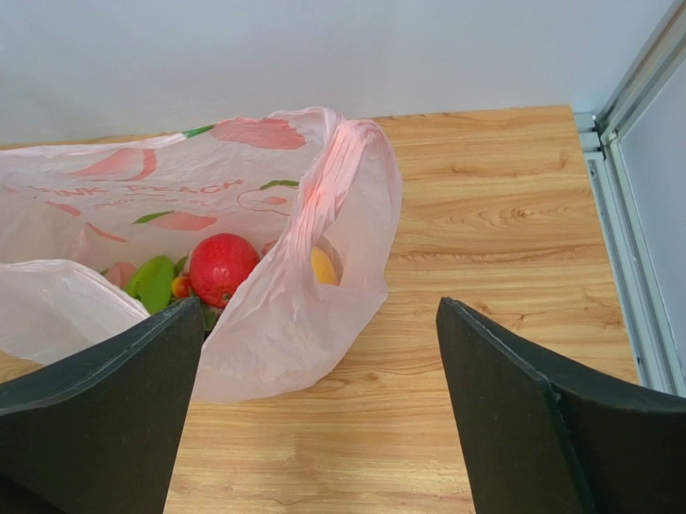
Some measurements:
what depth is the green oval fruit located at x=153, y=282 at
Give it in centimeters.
roughly 47.4 centimeters
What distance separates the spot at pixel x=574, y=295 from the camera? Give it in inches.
roughly 19.8 inches
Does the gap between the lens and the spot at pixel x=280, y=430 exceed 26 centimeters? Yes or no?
yes
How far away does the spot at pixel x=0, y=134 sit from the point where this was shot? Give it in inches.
roughly 24.4 inches
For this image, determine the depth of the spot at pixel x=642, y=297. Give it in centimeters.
roughly 50.8 centimeters
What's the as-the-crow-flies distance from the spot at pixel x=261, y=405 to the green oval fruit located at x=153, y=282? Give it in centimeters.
roughly 17.2 centimeters
